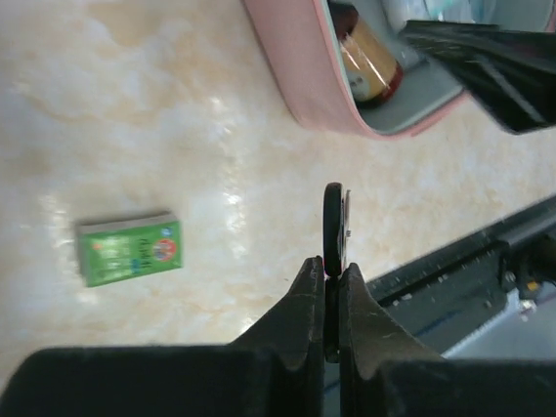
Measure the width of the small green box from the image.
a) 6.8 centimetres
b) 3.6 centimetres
b
